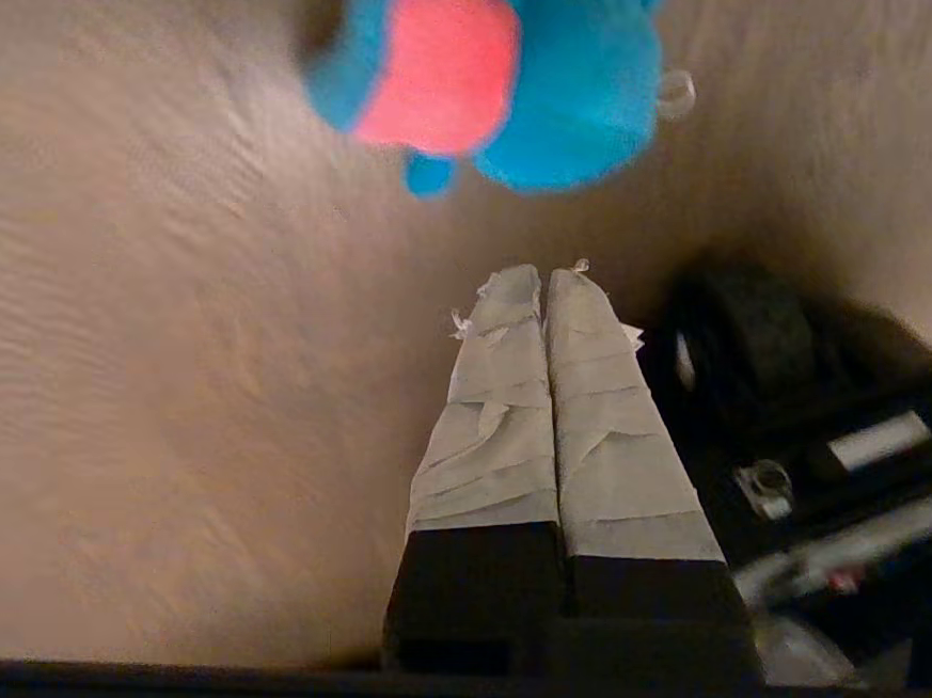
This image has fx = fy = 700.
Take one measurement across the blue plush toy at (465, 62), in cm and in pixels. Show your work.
Real size: about 16.9 cm
Edges: (313, 62), (660, 62)
Apparent size = 660 - 313 = 347 px
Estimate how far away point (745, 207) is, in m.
0.571
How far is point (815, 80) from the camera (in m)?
0.493
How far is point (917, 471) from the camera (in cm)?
42.7
